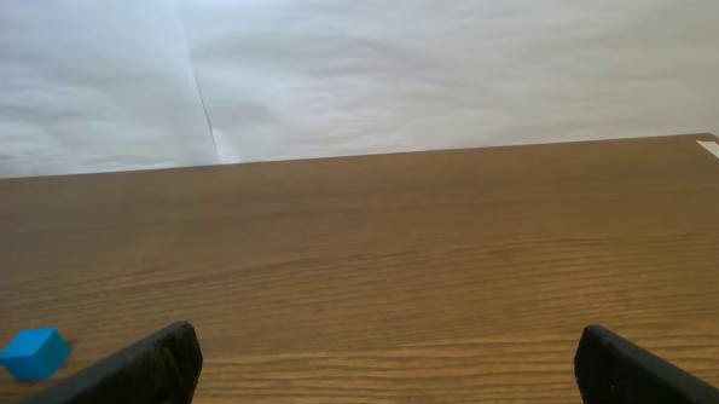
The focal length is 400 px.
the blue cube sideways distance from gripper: Left by 26.2 cm.
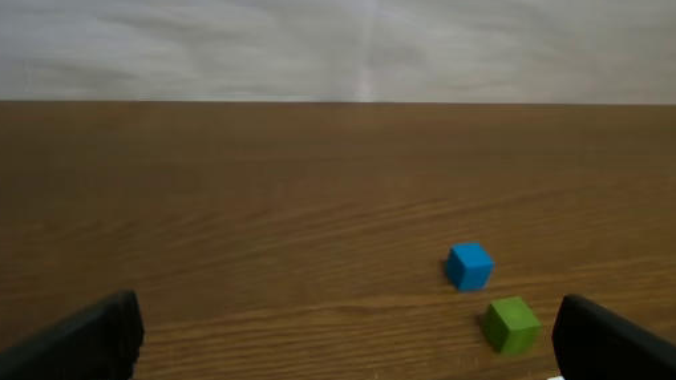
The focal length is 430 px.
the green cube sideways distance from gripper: Right by 10.7 cm.
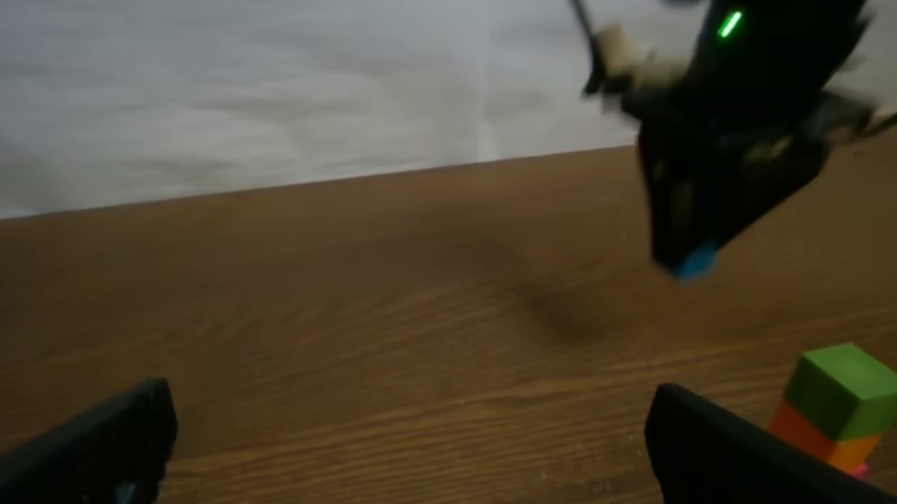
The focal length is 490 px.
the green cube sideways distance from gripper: Right by 17.8 cm.
